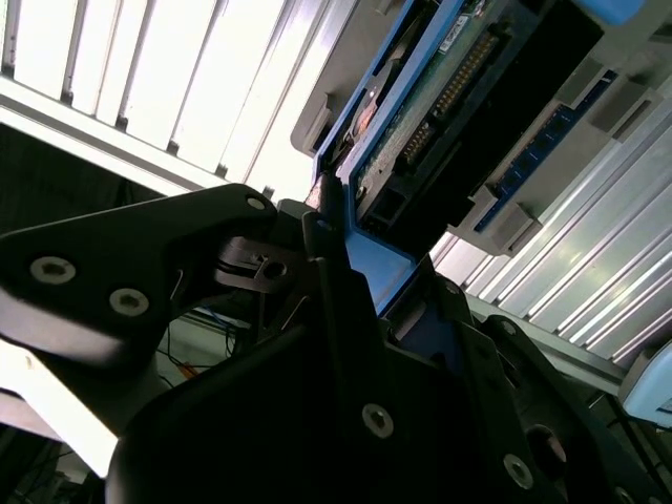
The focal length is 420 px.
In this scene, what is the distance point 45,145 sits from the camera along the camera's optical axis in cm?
113.7

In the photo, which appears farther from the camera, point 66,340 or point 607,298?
point 607,298

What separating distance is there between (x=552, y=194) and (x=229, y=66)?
26.3 cm

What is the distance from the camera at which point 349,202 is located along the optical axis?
0.467 feet

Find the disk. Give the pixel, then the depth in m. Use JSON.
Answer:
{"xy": [452, 95], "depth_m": 0.116}

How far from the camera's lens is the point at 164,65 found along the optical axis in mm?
288

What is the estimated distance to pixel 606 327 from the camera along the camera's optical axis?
0.413 metres

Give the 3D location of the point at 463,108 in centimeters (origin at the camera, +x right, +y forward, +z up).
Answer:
(3.6, 11.6, 3.9)

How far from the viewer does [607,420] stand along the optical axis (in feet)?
5.043

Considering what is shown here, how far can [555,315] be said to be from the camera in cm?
40.4

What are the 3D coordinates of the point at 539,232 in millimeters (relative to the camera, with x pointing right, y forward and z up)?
(175, 354, 14)

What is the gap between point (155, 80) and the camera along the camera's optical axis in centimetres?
29.3

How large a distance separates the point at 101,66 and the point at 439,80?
0.270 meters

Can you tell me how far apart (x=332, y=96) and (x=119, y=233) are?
234 millimetres

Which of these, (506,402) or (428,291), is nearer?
(506,402)

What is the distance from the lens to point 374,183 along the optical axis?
0.135m

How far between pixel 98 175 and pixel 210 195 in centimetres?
125.9

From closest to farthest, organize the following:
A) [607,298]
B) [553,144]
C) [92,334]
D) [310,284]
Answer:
[92,334] → [310,284] → [553,144] → [607,298]
